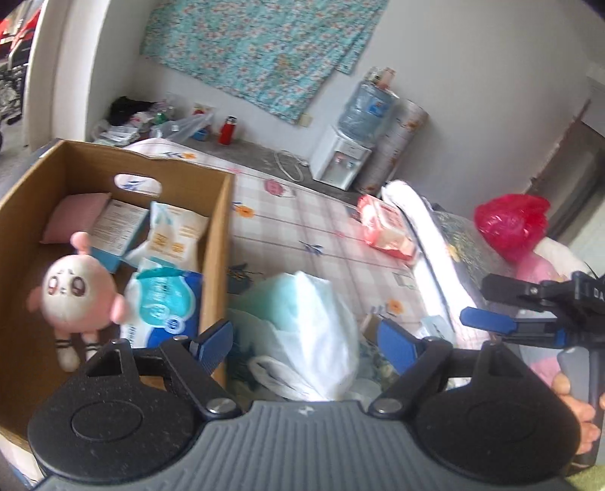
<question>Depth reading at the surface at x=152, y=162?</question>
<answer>0.35 m</answer>
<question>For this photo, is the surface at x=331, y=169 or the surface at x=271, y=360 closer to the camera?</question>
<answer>the surface at x=271, y=360</answer>
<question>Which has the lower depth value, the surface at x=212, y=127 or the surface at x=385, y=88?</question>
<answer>the surface at x=385, y=88</answer>
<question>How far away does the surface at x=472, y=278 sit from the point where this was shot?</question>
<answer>0.63 m</answer>
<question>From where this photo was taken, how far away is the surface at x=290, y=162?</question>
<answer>1.92 m</answer>
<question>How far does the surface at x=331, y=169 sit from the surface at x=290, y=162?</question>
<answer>0.30 m</answer>
